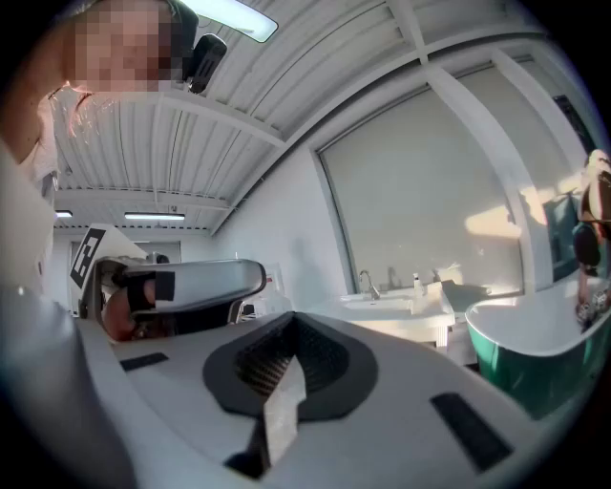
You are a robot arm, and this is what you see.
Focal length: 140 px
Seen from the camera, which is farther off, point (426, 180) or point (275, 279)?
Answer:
point (275, 279)
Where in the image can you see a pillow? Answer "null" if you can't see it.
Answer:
null
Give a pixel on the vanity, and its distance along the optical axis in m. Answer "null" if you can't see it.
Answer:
(401, 311), 0.8 metres
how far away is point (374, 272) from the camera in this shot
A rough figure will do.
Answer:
1.2 metres
